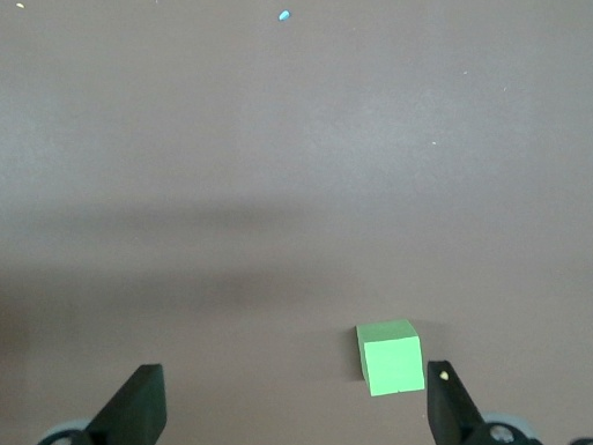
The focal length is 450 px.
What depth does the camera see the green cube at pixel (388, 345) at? 0.473 metres.
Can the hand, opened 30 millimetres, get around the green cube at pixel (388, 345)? No.
